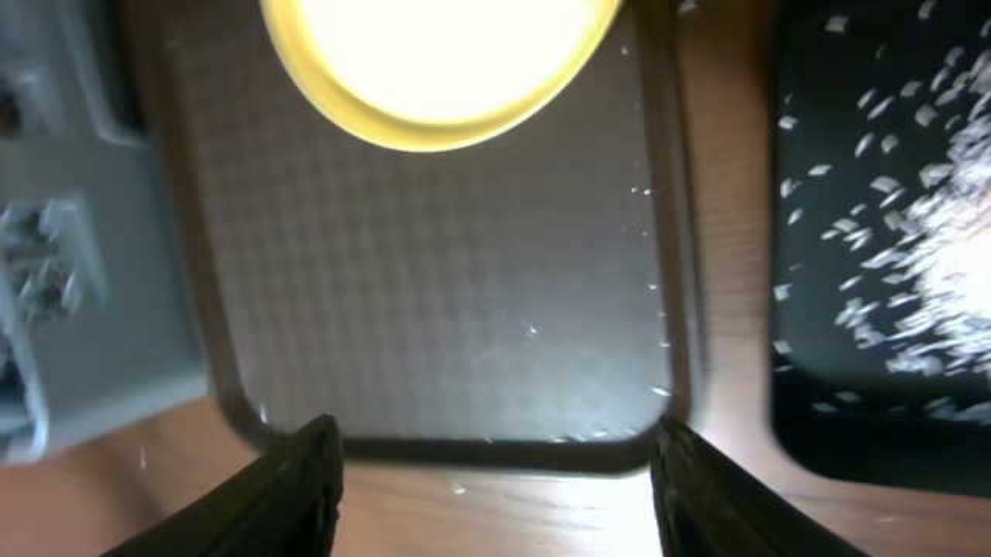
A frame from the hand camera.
Rotate the picture 90 degrees clockwise: which edge, top or bottom, is the black tray seen at (875,435) now closer to?
bottom
If you cut the photo in half but wanted to keep the part of the black tray seen at (875,435), which half would you keep, left or right?
right
